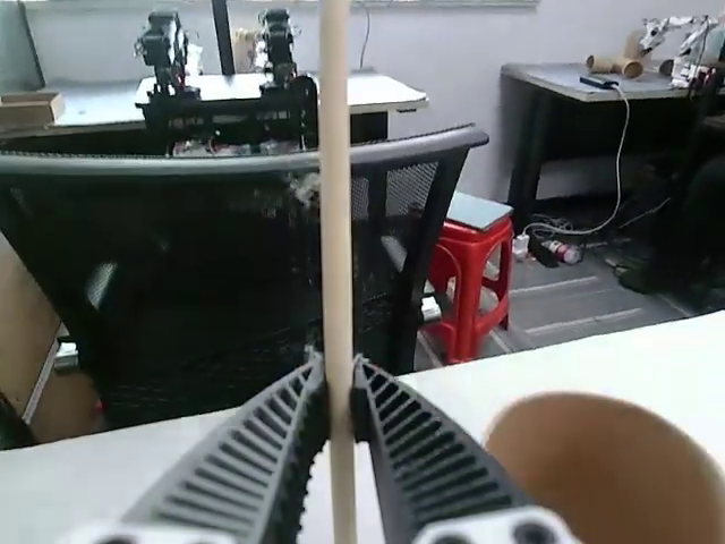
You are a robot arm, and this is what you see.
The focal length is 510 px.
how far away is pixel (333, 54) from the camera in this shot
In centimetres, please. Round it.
Maybe 11 centimetres.

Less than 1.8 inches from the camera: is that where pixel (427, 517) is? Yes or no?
no

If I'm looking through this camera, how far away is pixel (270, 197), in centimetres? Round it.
Roughly 43 centimetres from the viewpoint.

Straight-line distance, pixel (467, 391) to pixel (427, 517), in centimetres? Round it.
Close to 33 centimetres.

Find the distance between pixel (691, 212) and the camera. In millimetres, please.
1260 millimetres, roughly.

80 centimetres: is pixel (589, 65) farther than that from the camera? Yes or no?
yes

